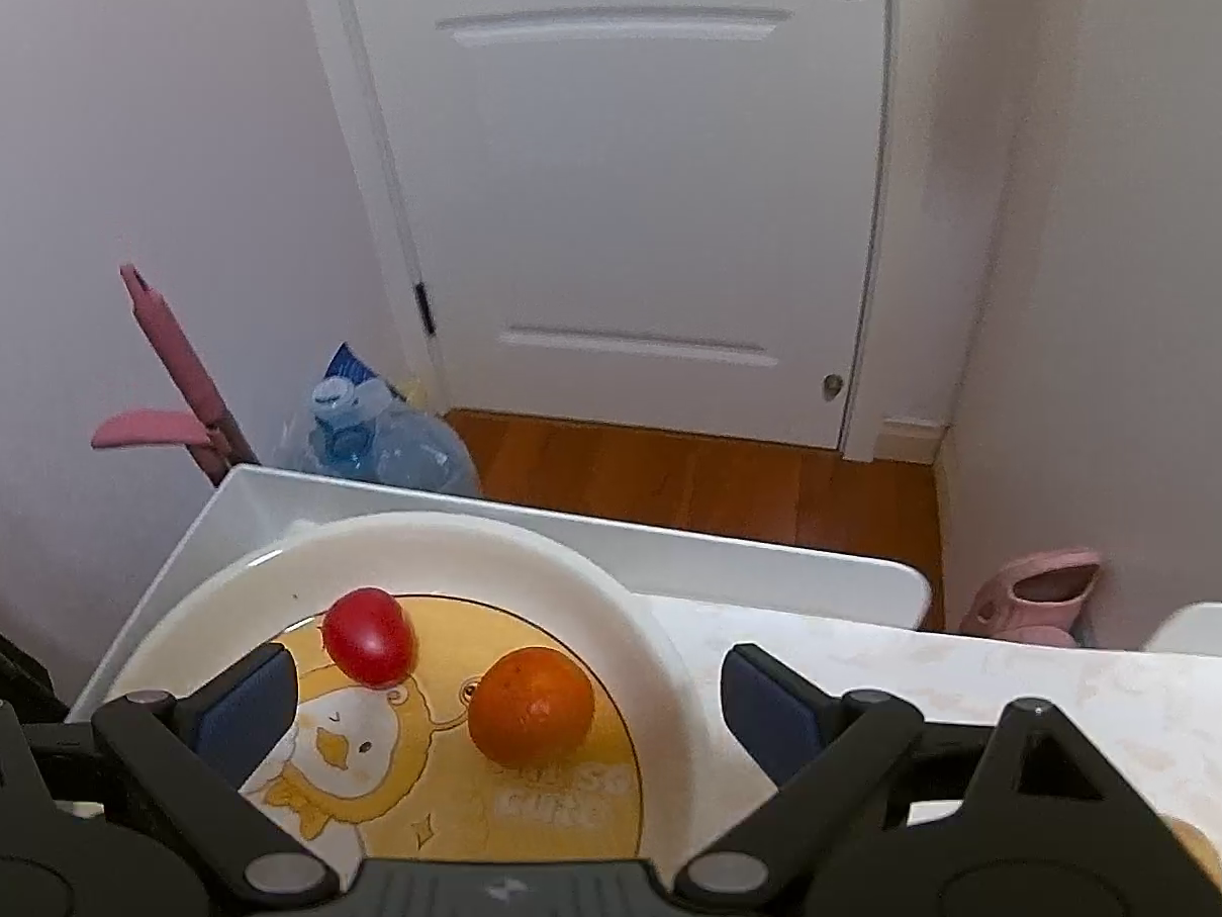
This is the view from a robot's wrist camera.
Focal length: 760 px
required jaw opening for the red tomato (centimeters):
3
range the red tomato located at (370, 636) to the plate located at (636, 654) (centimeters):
9
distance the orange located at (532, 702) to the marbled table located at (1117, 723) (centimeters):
22
